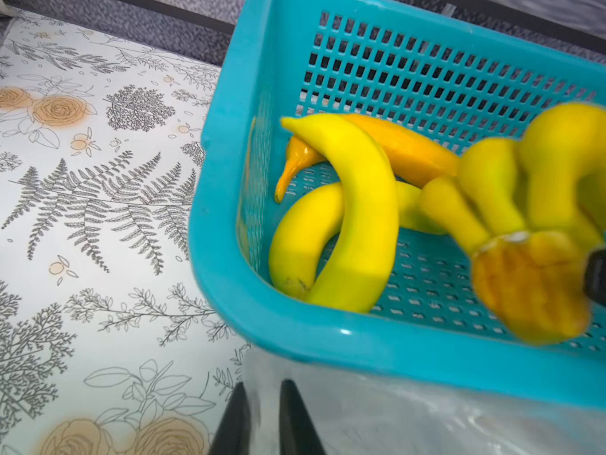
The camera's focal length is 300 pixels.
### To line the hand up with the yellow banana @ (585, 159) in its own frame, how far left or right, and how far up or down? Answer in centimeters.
right: 13.0 centimeters; up: 5.6 centimeters

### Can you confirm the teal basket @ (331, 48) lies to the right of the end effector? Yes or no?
yes

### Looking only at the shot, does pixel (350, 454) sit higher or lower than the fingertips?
lower

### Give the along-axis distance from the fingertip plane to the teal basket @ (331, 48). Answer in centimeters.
22.0 centimeters

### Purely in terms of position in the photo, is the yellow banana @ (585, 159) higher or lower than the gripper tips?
higher

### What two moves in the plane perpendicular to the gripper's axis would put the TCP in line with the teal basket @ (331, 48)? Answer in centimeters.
right: 5.9 centimeters; up: 9.8 centimeters

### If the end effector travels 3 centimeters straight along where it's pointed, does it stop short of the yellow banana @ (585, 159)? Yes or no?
yes

